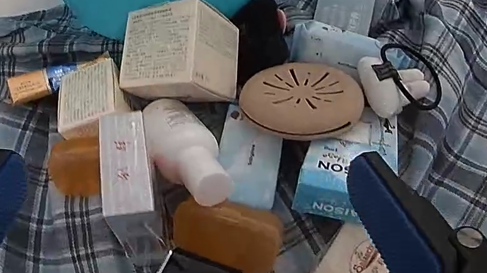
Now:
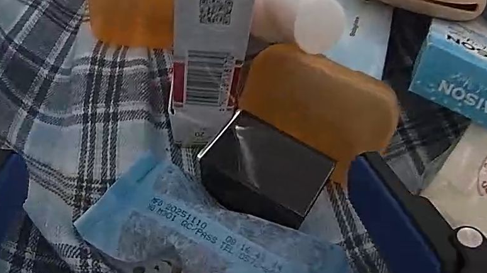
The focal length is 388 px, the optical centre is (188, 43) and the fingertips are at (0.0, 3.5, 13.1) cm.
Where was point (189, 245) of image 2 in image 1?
out of view
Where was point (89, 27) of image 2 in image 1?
[55, 186]
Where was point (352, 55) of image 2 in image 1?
[250, 183]
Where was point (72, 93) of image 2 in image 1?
[58, 241]
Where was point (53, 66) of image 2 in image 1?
[38, 220]
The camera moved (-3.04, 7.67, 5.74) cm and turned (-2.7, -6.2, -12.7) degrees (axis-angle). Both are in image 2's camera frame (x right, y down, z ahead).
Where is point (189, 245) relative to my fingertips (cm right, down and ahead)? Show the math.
Same point in image 1: out of view, so can't triangulate
Estimated depth ≈ 10.0 cm
Right of the camera ≈ 0.0 cm
Down from the camera ≈ 5.8 cm
Offset = (right, down, depth) - fingertips = (0.0, 5.8, 10.0) - (0.0, 3.5, 13.1) = (0.0, 2.3, -3.1) cm
Is that point where the fingertips would close? maybe
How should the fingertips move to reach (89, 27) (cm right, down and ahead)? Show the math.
Same point in image 1: (55, 186)
Lens distortion: too large to triangulate
Estimated depth ≈ 20.3 cm
Right of the camera = (x - centre x) · depth / focal length = (89 - 188) · 20.3 / 388 = -5.2 cm
Down from the camera = (y - centre y) · depth / focal length = (27 - 43) · 20.3 / 388 = -0.8 cm
Offset = (right, down, depth) - fingertips = (-5.2, -0.8, 20.3) - (0.0, 3.5, 13.1) = (-5.2, -4.3, 7.2) cm
Is that point where the fingertips would close? no
